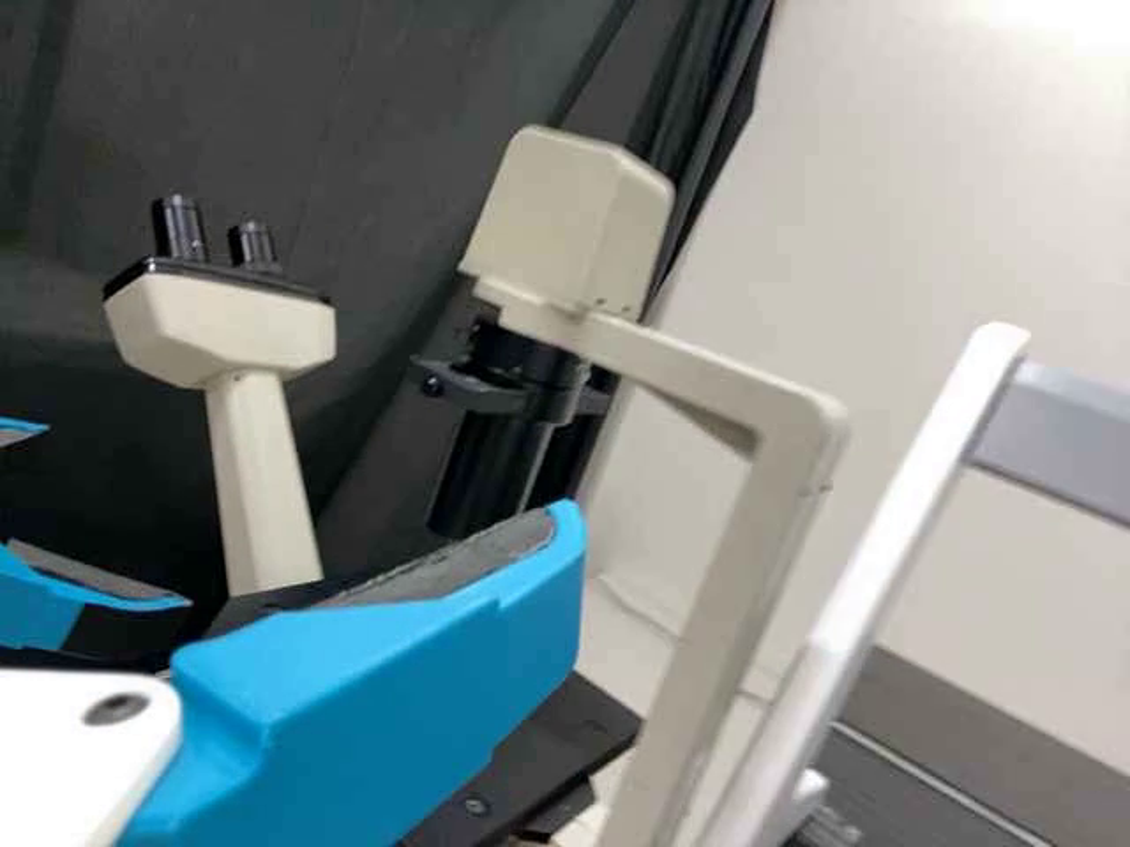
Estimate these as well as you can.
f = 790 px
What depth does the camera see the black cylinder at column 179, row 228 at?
About 0.45 meters.
